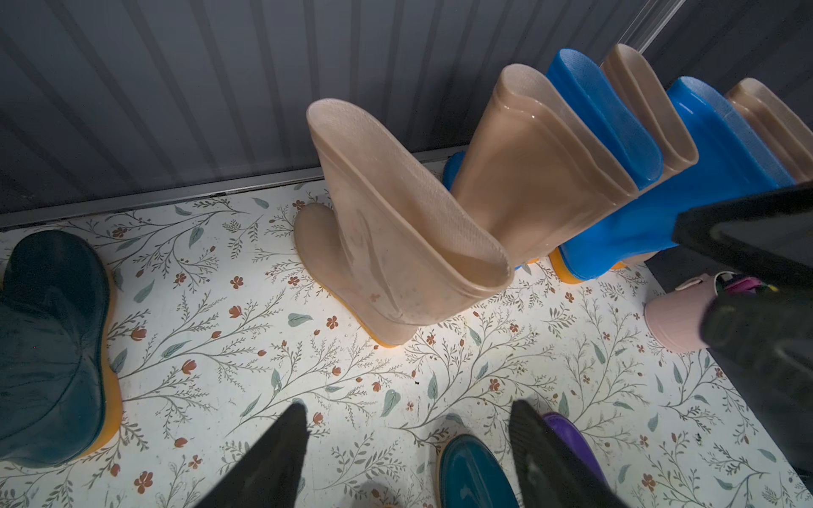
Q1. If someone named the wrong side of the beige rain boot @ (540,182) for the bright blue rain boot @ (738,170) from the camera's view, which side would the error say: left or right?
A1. Left.

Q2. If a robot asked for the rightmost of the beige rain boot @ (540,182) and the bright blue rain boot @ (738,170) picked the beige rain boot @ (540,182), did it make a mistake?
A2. Yes.

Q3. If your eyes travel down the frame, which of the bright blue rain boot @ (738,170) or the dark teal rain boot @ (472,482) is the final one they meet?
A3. The dark teal rain boot.

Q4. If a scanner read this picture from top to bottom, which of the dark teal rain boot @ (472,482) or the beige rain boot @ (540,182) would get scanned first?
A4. The beige rain boot.

